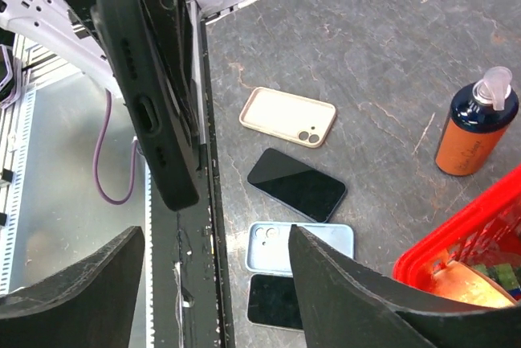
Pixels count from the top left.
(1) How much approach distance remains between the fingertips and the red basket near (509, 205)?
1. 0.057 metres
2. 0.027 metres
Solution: 1.
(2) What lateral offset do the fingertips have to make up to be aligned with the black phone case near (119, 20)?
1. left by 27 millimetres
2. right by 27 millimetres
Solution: 1.
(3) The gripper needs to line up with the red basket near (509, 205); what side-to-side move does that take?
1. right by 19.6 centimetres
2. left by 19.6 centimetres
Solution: 1.
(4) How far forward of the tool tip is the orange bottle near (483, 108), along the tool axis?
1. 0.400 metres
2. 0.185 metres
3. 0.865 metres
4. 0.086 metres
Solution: 2.
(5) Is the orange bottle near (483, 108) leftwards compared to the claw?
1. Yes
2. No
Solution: 2.
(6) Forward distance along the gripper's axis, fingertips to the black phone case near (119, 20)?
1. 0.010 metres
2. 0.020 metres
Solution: 2.
